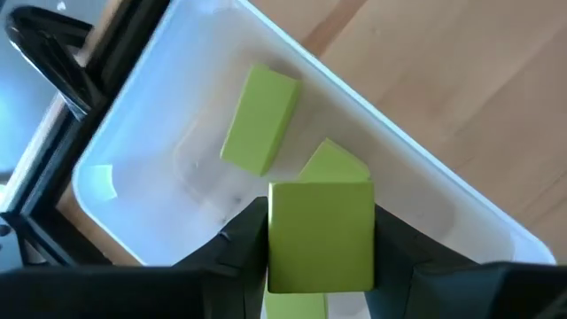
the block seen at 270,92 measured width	3.1 centimetres.
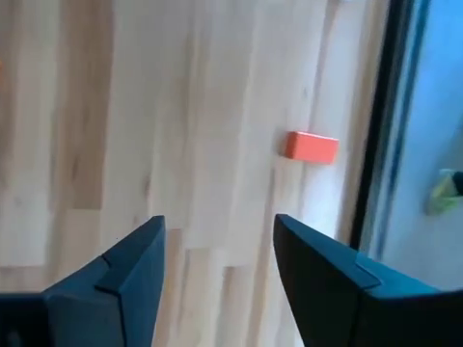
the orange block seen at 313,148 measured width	3.0 centimetres.
